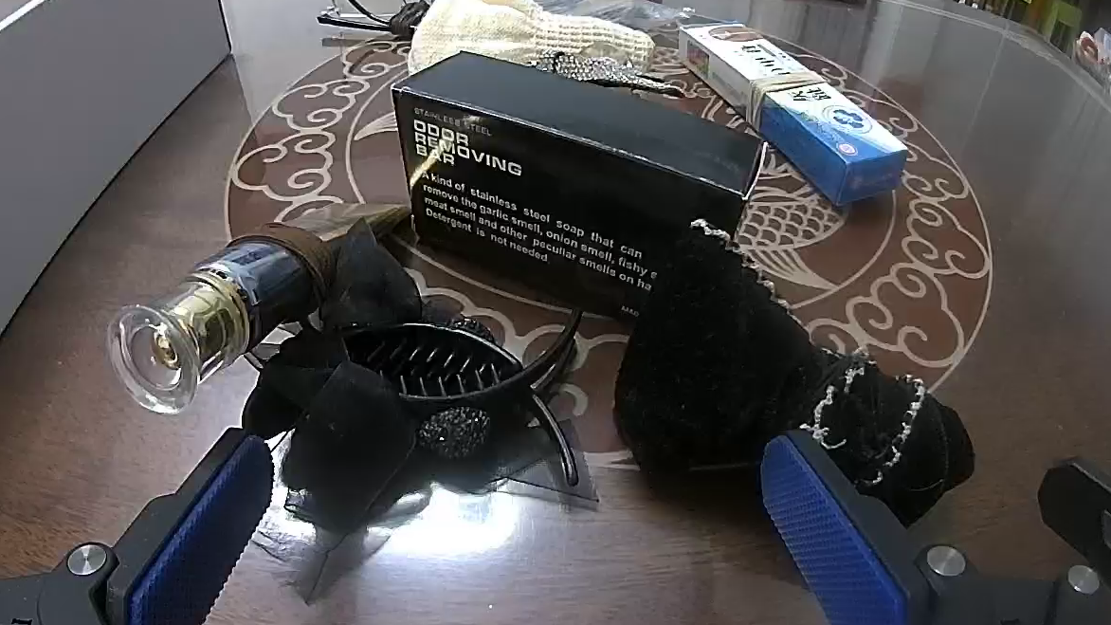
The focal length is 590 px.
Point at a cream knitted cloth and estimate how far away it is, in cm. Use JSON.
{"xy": [499, 22], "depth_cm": 24.9}
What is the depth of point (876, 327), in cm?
19.7
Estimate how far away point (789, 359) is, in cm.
13.3
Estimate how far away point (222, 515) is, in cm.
8.7
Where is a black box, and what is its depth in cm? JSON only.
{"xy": [567, 185], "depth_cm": 17.8}
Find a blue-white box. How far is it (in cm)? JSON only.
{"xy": [841, 151], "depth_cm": 23.3}
